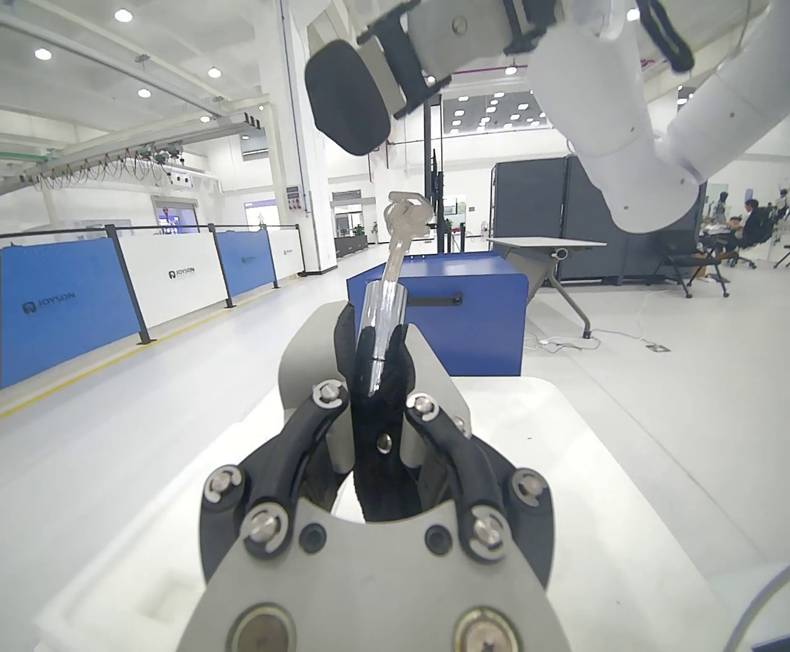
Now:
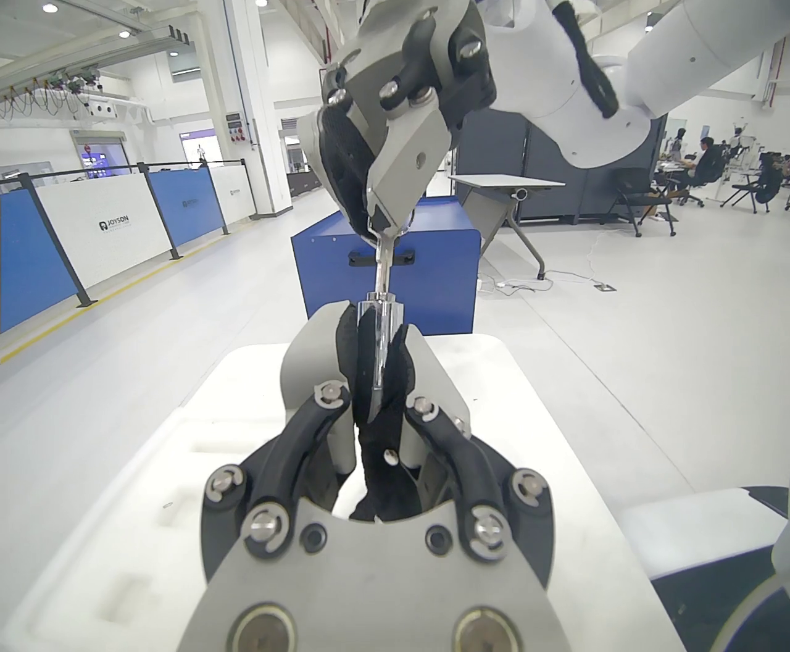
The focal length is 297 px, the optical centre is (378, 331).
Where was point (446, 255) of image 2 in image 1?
[493, 298]
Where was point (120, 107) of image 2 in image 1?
[196, 178]
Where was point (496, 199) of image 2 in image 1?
[536, 258]
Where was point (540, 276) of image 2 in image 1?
[586, 335]
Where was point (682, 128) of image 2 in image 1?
[725, 192]
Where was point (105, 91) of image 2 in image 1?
[185, 164]
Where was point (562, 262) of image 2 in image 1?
[609, 322]
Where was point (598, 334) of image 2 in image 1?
[654, 396]
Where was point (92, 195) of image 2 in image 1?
[165, 247]
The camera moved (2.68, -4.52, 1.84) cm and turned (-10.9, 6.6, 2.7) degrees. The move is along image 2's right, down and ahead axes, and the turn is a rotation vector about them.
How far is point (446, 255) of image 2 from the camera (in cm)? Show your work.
In image 1: (493, 298)
Lens distortion: small
With the camera's turn undone = (493, 298) rotated by (10.9, -6.6, -2.7) degrees = (456, 236)
Disparity in y = 236 - 255 = -19 px
Pixels from centre = 236 - 331 = -95 px
Depth = (focal length * move down - pixels from centre * move ahead) / disparity = (297 * (-4.52) - (-95) * 1.84) / (-19) = (-1342.44 - (-174.8)) / (-19) = -1167.64 / (-19) = 61.5 cm
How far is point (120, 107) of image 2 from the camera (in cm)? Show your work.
In image 1: (196, 178)
Lens distortion: too large to triangulate
Depth by eye: about 454.6 cm
